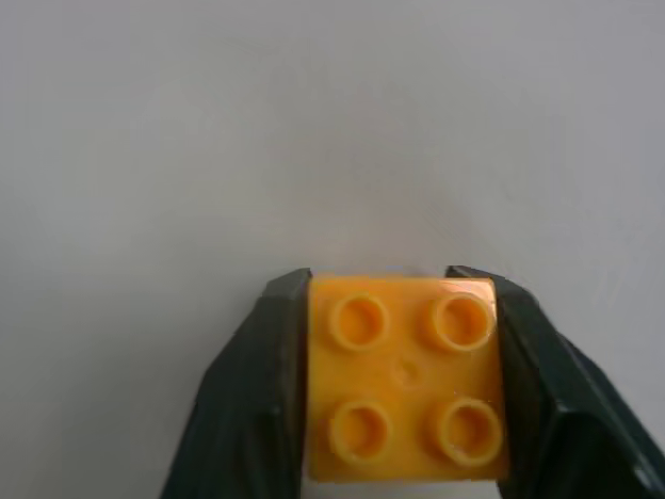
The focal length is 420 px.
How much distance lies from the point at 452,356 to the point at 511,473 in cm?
2.1

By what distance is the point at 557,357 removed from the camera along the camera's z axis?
64mm

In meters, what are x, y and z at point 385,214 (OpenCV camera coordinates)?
(0.014, -0.009, 0.114)

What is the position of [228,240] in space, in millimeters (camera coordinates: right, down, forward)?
(-27, -2, 108)

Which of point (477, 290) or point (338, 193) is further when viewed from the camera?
point (338, 193)

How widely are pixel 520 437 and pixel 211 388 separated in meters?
0.048

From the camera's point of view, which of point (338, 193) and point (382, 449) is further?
point (338, 193)

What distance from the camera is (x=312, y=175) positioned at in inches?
4.57

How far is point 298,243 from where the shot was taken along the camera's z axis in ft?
0.362

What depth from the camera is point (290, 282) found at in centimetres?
8.9

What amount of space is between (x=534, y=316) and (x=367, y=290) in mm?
30

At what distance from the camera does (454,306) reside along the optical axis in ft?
0.248

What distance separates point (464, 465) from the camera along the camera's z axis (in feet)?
0.218

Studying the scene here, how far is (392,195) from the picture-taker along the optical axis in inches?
4.57

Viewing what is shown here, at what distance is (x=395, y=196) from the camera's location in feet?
0.381

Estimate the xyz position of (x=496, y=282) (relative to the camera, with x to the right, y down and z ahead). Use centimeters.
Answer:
(3.3, 0.7, 8.4)

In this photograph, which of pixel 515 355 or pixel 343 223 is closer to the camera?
pixel 515 355

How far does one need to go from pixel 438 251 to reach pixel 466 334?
0.134 ft

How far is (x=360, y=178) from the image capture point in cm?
11.7

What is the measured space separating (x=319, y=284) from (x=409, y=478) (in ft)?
0.119

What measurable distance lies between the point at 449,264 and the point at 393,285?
3.9 centimetres
